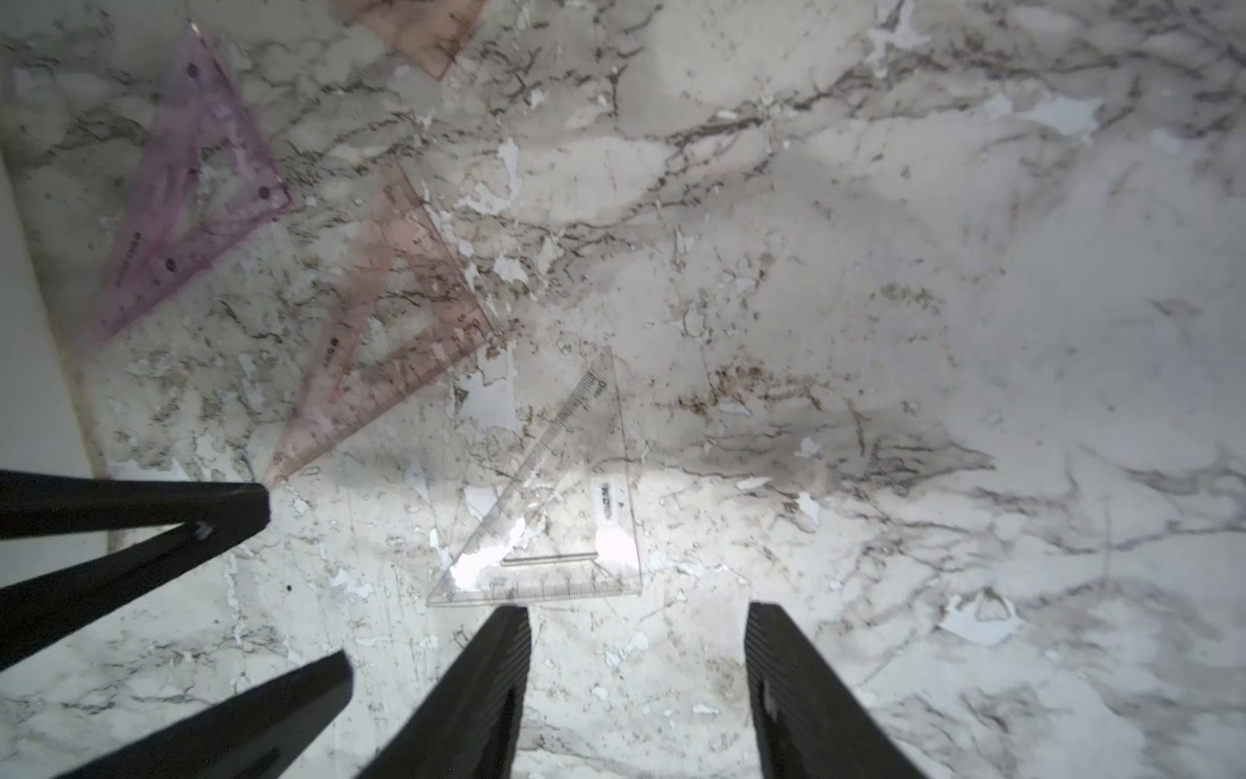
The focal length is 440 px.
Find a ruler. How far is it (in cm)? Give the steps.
Location: (344, 398)
Endpoints: (326, 321), (448, 368)
Span in pixels = √((448 - 326)² + (368 - 321)²) = 131 px
Real span ≈ 5.1 cm
Depth = focal length · real span / span in pixels = 440 · 5.1 / 131 = 17.1 cm
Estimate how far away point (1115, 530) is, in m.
0.143
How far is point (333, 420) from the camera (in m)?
0.169
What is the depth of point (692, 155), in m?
0.144
